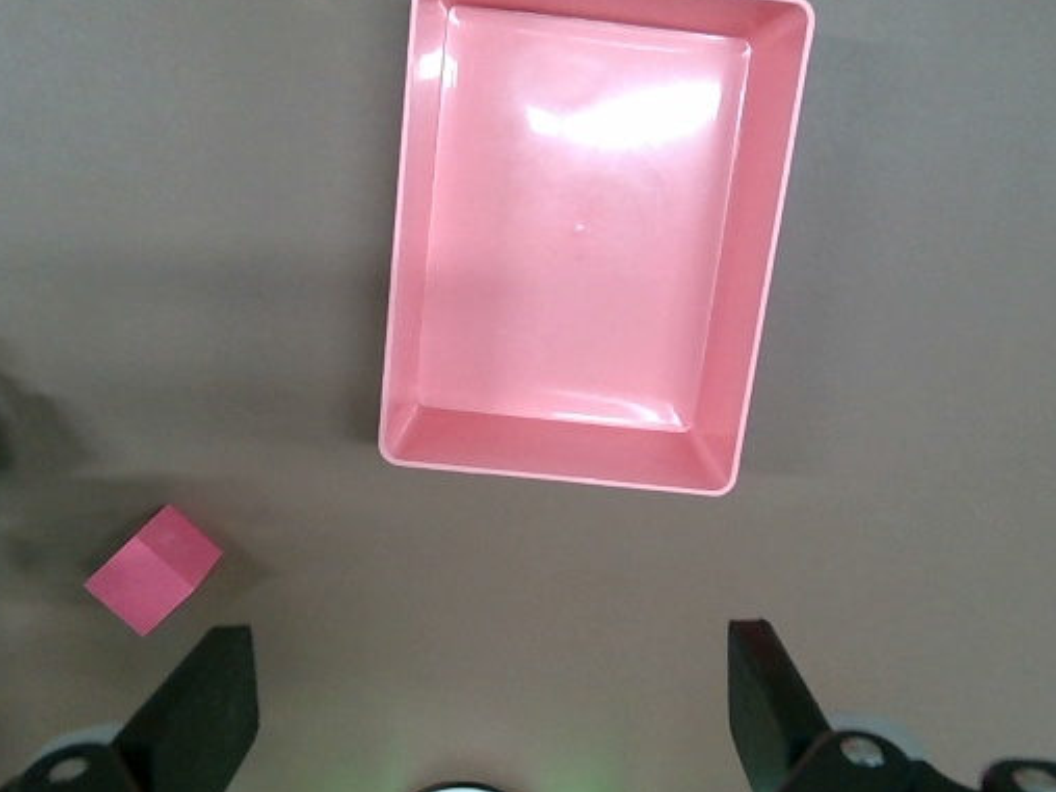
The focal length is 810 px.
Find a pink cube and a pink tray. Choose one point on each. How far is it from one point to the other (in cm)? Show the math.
Pink cube: at (150, 576), depth ~ 59.7 cm
Pink tray: at (597, 119), depth ~ 58.4 cm
Difference in the image plane ~ 47.4 cm
Depth difference = 59.7 - 58.4 = 1.3 cm
Straight-line distance = sqrt(difference in the image plane**2 + depth difference**2) = sqrt(47.4**2 + 1.3**2) = 47.4 cm
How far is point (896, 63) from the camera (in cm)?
57.7
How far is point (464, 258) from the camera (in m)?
0.607
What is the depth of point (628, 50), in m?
0.573
